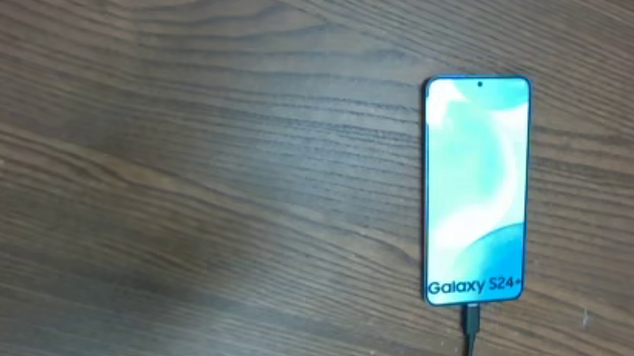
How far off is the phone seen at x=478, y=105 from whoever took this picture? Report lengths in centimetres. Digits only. 33.5
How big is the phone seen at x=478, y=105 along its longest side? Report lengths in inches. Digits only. 6.2
